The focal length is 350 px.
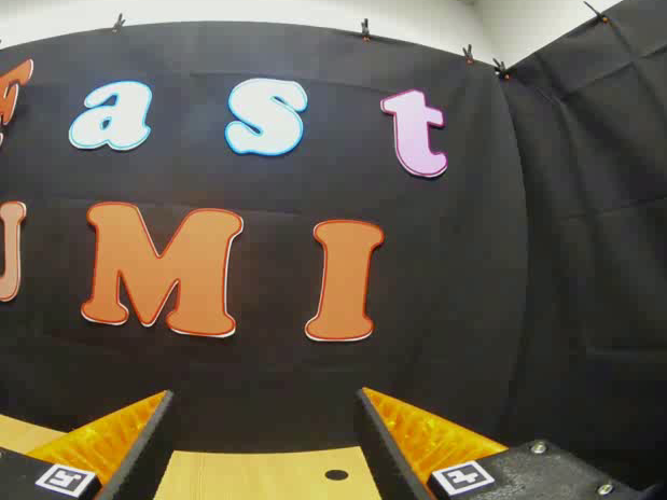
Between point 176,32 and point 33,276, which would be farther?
point 176,32

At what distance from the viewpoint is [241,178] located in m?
0.734

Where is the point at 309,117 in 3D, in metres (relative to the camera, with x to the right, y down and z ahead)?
(-0.047, -0.369, 0.796)

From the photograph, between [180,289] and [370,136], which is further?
[370,136]

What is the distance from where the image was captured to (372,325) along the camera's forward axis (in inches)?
31.40

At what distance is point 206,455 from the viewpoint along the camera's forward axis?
660 mm

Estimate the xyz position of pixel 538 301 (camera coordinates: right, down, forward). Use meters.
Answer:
(0.588, 0.161, 0.845)

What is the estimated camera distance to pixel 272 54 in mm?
806

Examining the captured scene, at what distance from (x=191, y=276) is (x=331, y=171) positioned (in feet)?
1.374

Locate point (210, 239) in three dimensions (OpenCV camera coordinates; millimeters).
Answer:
(-259, -24, 696)

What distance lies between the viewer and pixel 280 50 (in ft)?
2.675

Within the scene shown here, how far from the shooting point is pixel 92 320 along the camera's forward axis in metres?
0.612

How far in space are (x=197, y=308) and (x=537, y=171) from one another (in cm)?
103.3

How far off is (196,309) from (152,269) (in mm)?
137

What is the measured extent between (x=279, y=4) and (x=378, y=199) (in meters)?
0.900

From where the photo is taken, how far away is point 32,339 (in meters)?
0.566

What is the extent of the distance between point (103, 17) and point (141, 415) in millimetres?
1360

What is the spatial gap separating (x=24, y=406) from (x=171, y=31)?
50.73 inches

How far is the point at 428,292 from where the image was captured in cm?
84.6

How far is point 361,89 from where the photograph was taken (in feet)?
2.786
